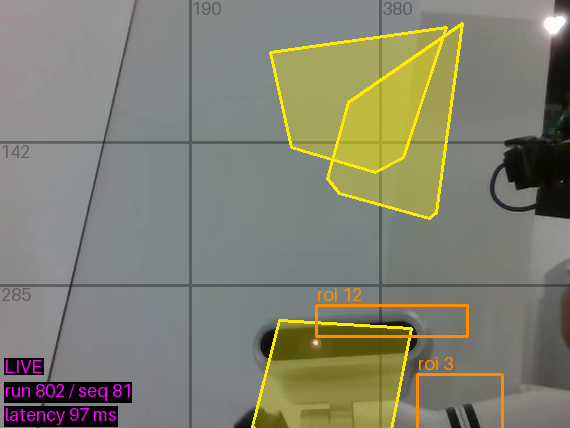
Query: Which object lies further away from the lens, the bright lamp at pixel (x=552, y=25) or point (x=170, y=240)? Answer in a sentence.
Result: Of the two, the bright lamp at pixel (x=552, y=25) and point (x=170, y=240), the farther is the bright lamp at pixel (x=552, y=25).
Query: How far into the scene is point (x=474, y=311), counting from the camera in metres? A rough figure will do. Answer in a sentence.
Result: From where the picture was taken, point (x=474, y=311) is about 1.9 m away.
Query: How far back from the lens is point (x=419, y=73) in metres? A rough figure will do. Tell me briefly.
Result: Measured from the camera, point (x=419, y=73) is 2.1 m away.
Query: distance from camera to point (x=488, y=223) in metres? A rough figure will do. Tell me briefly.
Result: The distance from the camera to point (x=488, y=223) is 2.0 m.
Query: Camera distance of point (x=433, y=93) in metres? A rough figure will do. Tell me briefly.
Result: Point (x=433, y=93) lies at roughly 2.1 m from the camera.
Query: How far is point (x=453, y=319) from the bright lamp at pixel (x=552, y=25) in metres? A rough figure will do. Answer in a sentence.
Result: Between point (x=453, y=319) and the bright lamp at pixel (x=552, y=25), the distance is 0.9 m.
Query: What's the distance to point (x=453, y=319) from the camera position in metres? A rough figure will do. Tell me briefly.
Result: Point (x=453, y=319) is at a depth of 1.9 m.
